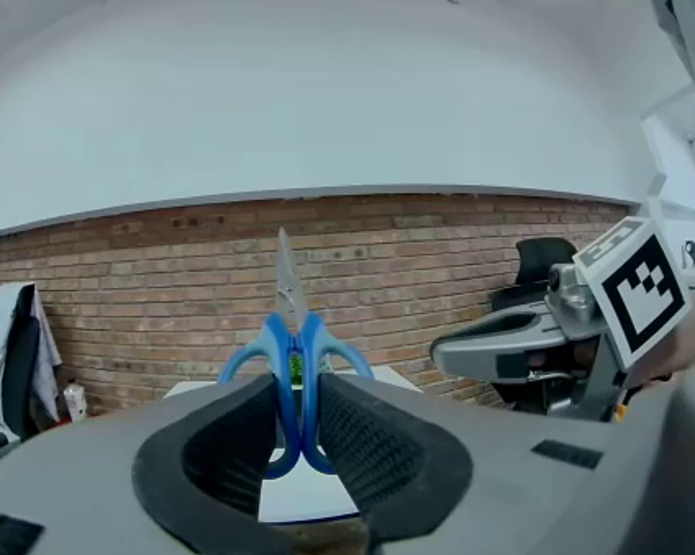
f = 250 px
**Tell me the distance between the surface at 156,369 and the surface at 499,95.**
Around 205.7 centimeters.

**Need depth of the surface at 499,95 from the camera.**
Around 100.8 centimeters.

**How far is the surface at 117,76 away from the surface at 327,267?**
Around 140.2 centimeters.

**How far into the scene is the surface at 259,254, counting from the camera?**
Around 92.2 centimeters.

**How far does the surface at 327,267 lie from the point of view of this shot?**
Around 97.8 centimeters.

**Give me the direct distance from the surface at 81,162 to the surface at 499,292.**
Around 191.6 centimeters.

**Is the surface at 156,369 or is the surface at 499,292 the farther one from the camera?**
The surface at 499,292.

